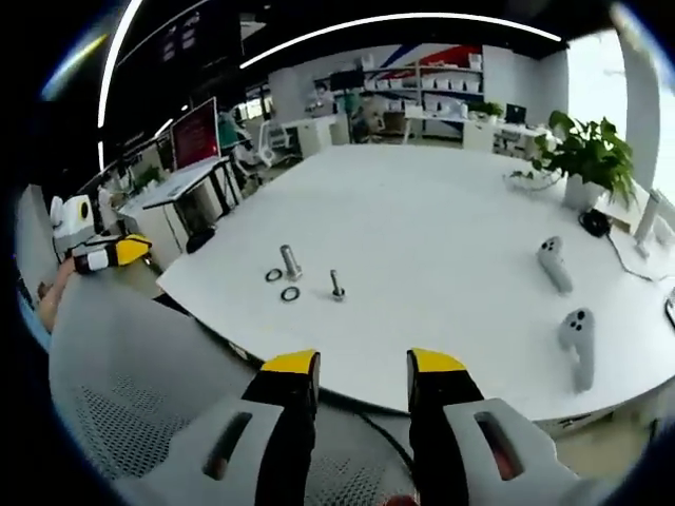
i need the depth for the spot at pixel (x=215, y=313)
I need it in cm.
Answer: Approximately 35.5 cm.
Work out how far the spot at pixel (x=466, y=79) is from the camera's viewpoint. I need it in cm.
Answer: Approximately 328.1 cm.
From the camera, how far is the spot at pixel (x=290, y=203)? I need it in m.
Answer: Approximately 0.662 m.
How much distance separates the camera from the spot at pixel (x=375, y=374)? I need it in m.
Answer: Approximately 0.251 m.
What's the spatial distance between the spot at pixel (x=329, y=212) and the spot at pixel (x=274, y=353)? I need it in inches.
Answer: Approximately 15.5 in.
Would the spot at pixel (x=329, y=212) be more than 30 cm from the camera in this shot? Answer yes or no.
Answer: Yes.
